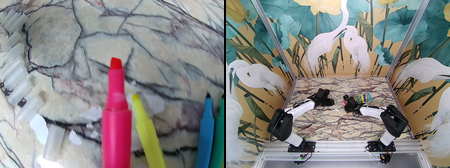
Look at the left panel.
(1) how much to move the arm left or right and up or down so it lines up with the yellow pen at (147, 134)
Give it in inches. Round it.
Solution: right by 1 / up by 0
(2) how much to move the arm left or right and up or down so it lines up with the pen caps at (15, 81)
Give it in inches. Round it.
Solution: left by 5 / up by 1
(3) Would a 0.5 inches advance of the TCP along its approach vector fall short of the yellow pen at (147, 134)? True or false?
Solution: true
